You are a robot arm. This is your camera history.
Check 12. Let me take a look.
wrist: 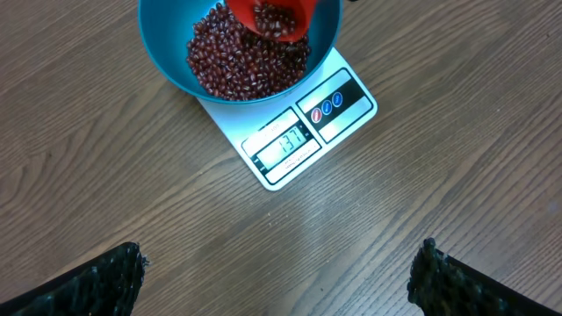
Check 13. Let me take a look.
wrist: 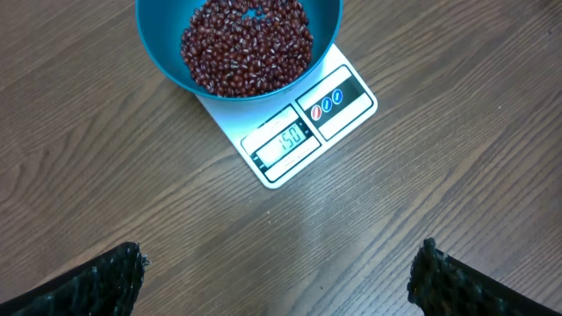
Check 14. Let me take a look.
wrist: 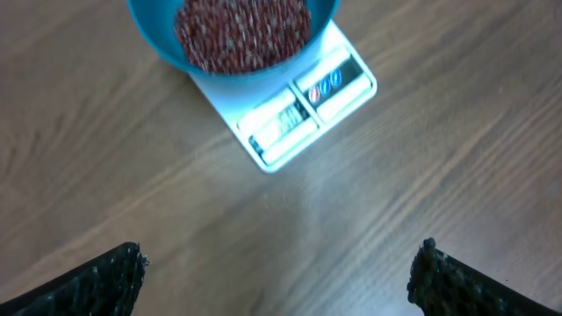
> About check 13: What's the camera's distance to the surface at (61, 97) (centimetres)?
32.5
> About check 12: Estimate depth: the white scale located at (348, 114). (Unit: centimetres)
30.8
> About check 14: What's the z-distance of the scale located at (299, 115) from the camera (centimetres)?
29.5
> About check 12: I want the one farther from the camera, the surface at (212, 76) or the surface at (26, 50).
surface at (26, 50)
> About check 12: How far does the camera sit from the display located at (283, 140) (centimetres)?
30.2
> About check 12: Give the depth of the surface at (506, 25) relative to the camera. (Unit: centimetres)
33.8
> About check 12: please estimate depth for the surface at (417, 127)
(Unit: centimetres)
32.2
